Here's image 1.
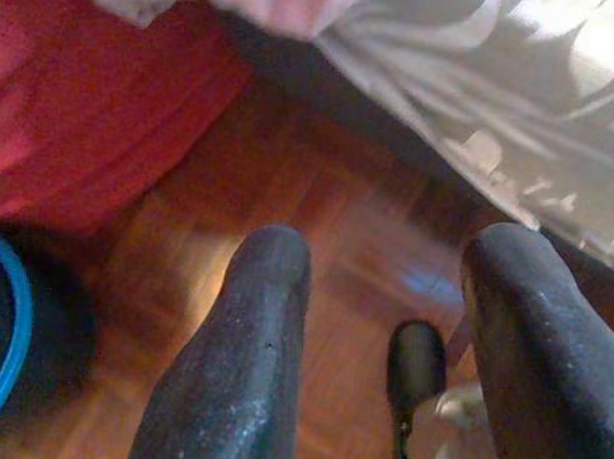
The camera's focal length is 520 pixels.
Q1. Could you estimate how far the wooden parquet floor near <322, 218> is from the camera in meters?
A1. Roughly 0.632 metres.

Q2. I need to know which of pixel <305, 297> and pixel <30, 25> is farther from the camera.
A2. Pixel <30, 25>.

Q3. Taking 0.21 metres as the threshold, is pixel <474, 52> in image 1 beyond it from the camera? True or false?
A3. True.

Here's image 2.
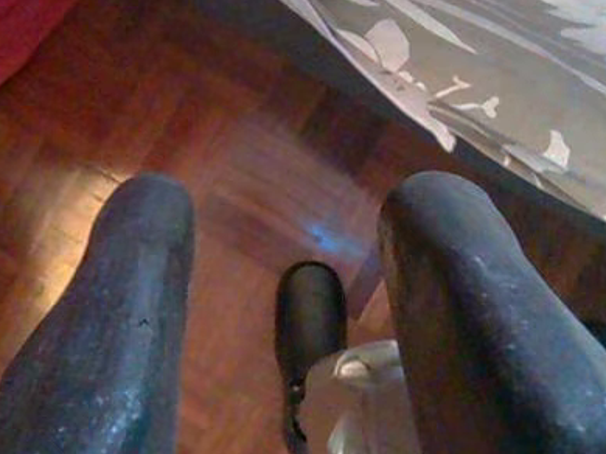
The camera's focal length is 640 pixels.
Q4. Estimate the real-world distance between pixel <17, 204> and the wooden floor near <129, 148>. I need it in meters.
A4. Roughly 0.128 metres.

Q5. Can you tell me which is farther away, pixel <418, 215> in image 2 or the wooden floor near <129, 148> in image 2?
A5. The wooden floor near <129, 148> in image 2.

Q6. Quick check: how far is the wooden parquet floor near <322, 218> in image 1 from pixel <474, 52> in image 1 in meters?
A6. Roughly 0.384 metres.

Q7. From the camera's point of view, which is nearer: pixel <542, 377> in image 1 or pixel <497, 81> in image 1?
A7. Pixel <542, 377> in image 1.

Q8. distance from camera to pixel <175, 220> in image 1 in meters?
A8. Roughly 0.651 metres.

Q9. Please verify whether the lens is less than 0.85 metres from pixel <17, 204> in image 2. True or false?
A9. True.

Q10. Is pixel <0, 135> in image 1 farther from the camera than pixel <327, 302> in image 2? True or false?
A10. False.

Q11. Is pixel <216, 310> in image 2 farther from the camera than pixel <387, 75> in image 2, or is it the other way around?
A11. Pixel <216, 310> in image 2.

